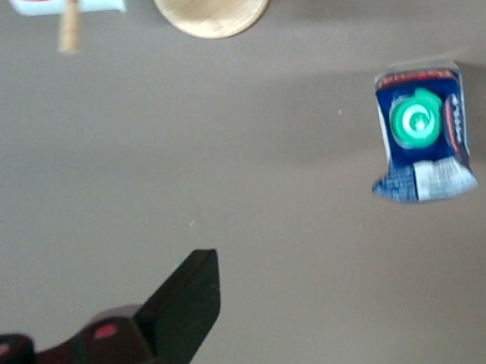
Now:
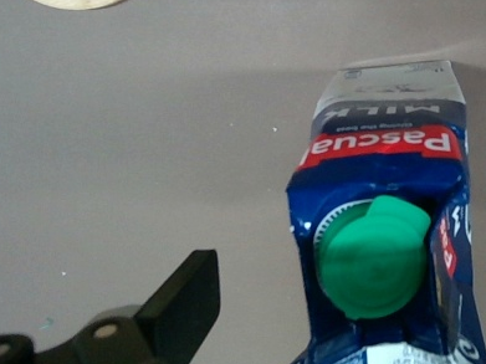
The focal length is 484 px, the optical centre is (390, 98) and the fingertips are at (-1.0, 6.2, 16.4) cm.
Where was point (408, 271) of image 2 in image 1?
[434, 123]
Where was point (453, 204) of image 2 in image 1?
[452, 96]
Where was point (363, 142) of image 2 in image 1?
[408, 75]
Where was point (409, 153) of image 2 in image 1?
[431, 78]
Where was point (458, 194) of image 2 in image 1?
[454, 92]
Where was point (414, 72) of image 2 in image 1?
[430, 65]
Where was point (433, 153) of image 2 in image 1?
[442, 77]
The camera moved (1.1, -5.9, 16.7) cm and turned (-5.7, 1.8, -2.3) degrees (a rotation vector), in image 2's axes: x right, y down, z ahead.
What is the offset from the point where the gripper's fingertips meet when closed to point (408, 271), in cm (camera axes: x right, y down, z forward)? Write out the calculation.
Match in image 1: (434, 123)
Lens distortion: small
Without the rotation = (434, 123) rotated by (5.7, -1.8, 2.3) degrees = (419, 76)
Disparity in y = 76 - 271 = -195 px
Pixels from centre = 76 - 98 = -22 px
Depth = (focal length · move down - pixels from centre · move ahead) / disparity = (484 · (-5.9) - (-22) · 16.7) / (-195) = (-2855.6 - (-367.4)) / (-195) = -2488.2 / (-195) = 12.8 cm
Right of the camera = (x - centre x) · depth / focal length = (408 - 390) · 12.8 / 484 = 0.5 cm
Down from the camera = (y - centre y) · depth / focal length = (271 - 98) · 12.8 / 484 = 4.6 cm
From the fingertips = (right, down, depth) - fingertips = (0.5, 4.6, 12.8) - (-1.0, 6.2, 16.4) = (1.5, -1.6, -3.6) cm
Would closing now pinch that exact spot? no
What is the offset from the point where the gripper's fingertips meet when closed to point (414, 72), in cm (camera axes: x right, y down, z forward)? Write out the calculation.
Match in image 1: (430, 65)
Lens distortion: small
Without the rotation = (430, 65) rotated by (5.7, -1.8, 2.3) degrees = (417, 18)
Disparity in y = 18 - 72 = -54 px
Pixels from centre = 18 - 98 = -80 px
Depth = (focal length · move down - pixels from centre · move ahead) / disparity = (484 · (-5.9) - (-80) · 16.7) / (-54) = (-2855.6 - (-1336)) / (-54) = -1519.6 / (-54) = 28.1 cm
Right of the camera = (x - centre x) · depth / focal length = (414 - 390) · 28.1 / 484 = 1.4 cm
Down from the camera = (y - centre y) · depth / focal length = (72 - 98) · 28.1 / 484 = -1.5 cm
From the fingertips = (right, down, depth) - fingertips = (1.4, -1.5, 28.1) - (-1.0, 6.2, 16.4) = (2.4, -7.7, 11.7) cm
Would closing now pinch that exact spot? no
